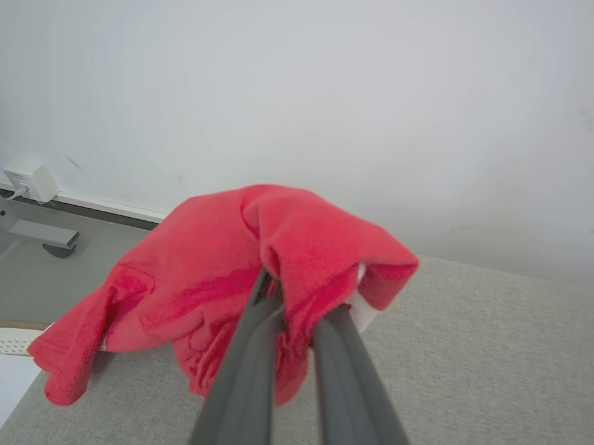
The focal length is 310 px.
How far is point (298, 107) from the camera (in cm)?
45.0
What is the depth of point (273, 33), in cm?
39.1
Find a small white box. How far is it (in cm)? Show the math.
Location: (31, 179)
Edges: (17, 158), (47, 201)
Span in the image = √((47 − 17)² + (201 − 158)²) = 52 px
True span ≈ 11.9 cm
Depth = focal length × true span ÷ span in the image = 310 × 11.9 ÷ 52 = 70.9 cm
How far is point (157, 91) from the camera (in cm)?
49.9
